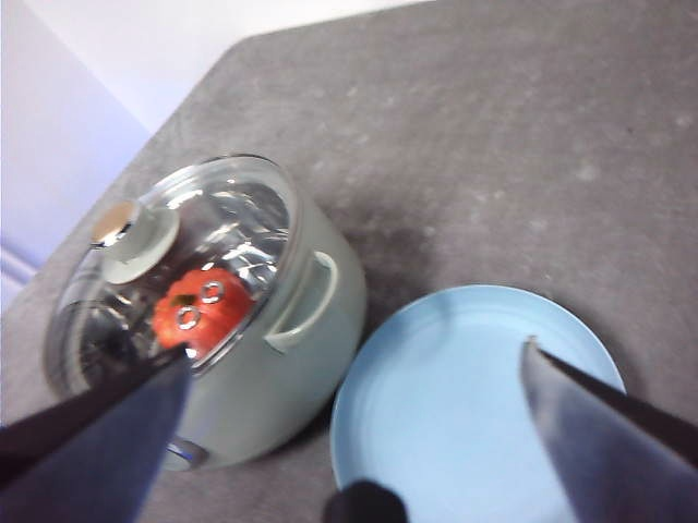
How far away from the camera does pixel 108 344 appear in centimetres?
41.7

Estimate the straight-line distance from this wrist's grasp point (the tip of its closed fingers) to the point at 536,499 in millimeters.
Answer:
238

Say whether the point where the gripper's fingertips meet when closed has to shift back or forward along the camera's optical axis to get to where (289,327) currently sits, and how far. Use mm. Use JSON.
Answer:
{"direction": "forward", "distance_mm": 195}

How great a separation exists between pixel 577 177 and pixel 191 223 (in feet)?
1.147

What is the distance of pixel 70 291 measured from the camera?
1.371 feet

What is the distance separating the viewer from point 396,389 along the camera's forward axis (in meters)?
0.391

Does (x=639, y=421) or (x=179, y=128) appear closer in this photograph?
(x=639, y=421)

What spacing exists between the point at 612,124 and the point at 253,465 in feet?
1.427

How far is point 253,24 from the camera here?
0.968 meters

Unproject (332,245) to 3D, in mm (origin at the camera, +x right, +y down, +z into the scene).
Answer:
(-19, -11, 372)

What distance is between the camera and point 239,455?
0.371 meters

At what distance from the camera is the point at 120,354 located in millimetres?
419

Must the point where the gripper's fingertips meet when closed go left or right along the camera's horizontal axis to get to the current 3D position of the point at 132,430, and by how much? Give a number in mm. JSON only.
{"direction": "left", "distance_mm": 45}

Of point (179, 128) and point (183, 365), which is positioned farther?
point (179, 128)

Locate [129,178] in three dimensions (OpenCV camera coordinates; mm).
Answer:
(-394, -142, 852)

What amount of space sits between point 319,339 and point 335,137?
1.175ft

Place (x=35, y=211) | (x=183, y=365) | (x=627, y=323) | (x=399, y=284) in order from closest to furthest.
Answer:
(x=183, y=365) → (x=627, y=323) → (x=399, y=284) → (x=35, y=211)

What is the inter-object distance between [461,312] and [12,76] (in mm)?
1362

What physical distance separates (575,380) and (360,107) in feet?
1.947

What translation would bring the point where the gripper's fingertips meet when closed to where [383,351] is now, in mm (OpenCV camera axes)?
(21, 49, 267)

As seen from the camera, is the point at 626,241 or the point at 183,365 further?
the point at 626,241

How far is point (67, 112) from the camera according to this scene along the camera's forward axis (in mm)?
1332

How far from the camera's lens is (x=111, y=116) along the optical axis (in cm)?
139.4

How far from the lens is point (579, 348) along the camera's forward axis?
1.093ft

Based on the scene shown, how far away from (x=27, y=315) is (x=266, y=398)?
57.9 cm

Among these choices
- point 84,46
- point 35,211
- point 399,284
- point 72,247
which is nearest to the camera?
point 399,284

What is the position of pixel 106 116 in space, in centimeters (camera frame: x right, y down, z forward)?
(-70.5, -40.5, 138.7)
